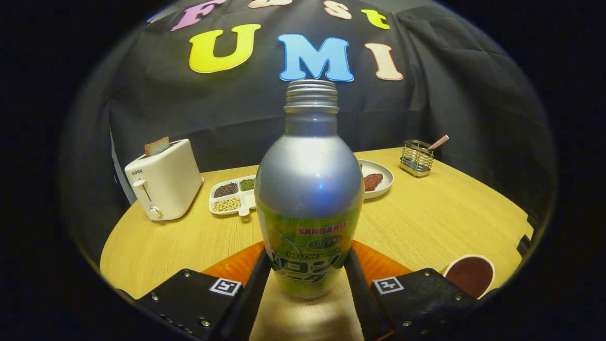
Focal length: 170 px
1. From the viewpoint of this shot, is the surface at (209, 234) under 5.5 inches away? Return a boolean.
false
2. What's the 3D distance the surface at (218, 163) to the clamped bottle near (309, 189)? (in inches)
24.7 inches
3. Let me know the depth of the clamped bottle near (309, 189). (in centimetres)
7.5 centimetres, roughly.
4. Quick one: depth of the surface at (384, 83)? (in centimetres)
66.3 centimetres or so.
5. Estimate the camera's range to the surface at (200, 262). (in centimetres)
It's about 19.3 centimetres away.
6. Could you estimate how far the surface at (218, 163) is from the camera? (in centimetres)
The camera is 60.5 centimetres from the surface at (218, 163).
